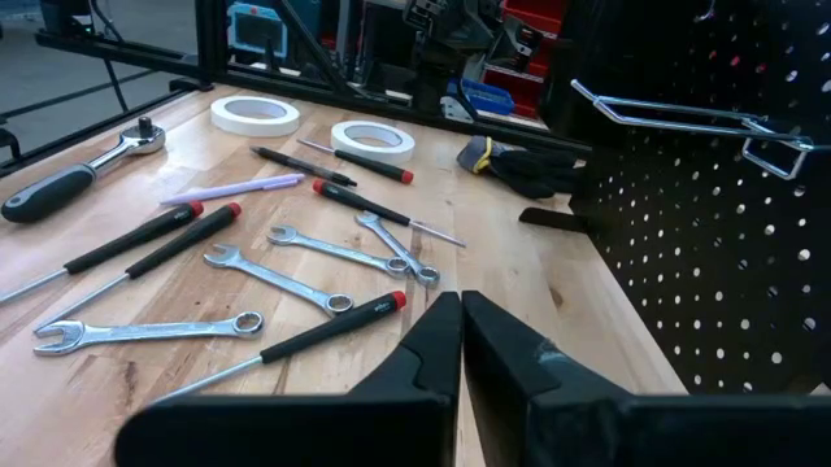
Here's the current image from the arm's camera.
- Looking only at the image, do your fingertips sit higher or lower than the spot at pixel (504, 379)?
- higher
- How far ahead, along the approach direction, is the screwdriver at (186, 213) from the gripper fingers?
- 240 millimetres
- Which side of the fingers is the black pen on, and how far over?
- 155 millimetres to the left
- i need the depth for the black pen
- 484 millimetres
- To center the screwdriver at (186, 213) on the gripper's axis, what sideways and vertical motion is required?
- 205 millimetres to the left, 50 millimetres down
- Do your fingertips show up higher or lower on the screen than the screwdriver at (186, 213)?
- lower
